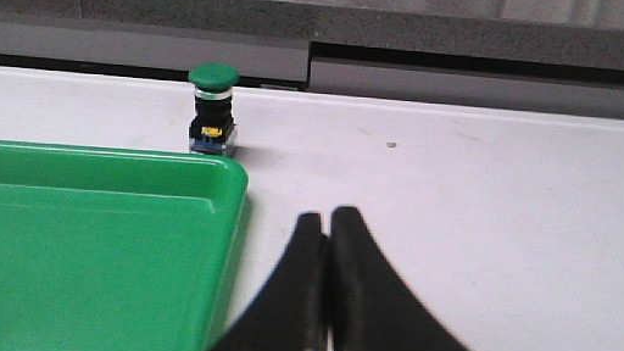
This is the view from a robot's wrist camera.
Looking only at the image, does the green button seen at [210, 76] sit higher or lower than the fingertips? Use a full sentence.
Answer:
In the image, the green button seen at [210, 76] appears higher than the fingertips.
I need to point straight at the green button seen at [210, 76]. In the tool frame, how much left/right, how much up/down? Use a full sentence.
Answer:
In gripper coordinates, pointing the fingers straight at the green button seen at [210, 76] calls for a shift of 3.6 in left and 3.2 in down.
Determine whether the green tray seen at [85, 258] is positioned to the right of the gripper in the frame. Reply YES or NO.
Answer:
NO
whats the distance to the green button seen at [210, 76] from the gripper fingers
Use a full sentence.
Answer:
Right now, the green button seen at [210, 76] is 14.3 in from the gripper tips.
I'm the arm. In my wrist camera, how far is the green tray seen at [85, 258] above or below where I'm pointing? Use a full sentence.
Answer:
The vertical component of the green tray seen at [85, 258]'s offset from the gripper axis, in the wrist image, is 6.4 in down.
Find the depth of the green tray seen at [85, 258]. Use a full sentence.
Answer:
Looking through the camera, the green tray seen at [85, 258] is about 15.1 in away.
